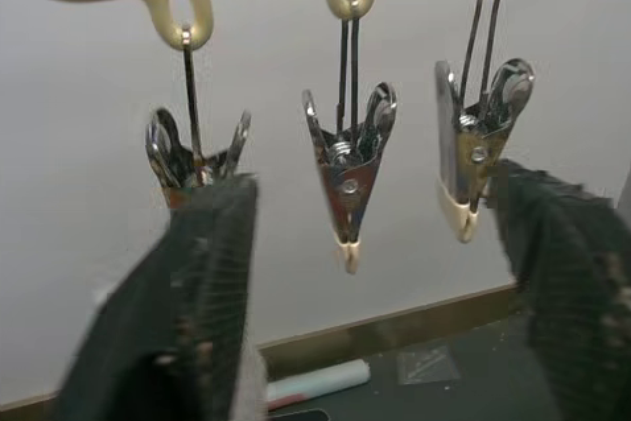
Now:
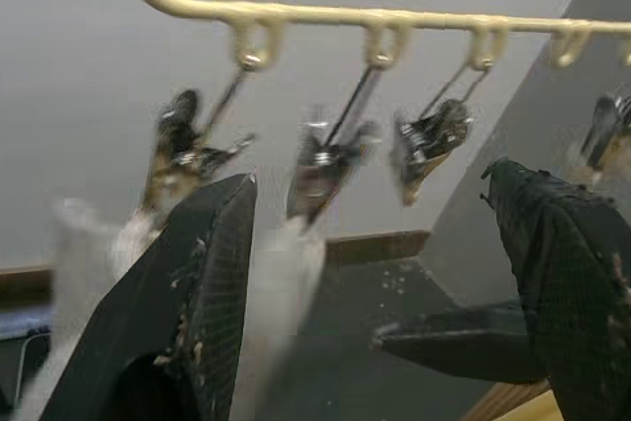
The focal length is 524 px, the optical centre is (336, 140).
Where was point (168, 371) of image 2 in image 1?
on the gripper
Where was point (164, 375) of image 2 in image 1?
on the gripper
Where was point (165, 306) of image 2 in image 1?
on the gripper
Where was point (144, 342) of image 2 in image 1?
on the gripper
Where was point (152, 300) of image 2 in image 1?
on the gripper
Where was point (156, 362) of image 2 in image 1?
on the gripper
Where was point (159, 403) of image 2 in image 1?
on the gripper
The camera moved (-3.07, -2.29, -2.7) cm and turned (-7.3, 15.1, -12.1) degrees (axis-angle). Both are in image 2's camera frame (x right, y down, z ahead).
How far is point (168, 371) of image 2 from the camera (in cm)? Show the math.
In image 1: it moves with the camera, so can't triangulate
Estimated depth ≈ 5.9 cm
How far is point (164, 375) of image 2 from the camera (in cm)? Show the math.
In image 1: it moves with the camera, so can't triangulate
Estimated depth ≈ 5.9 cm
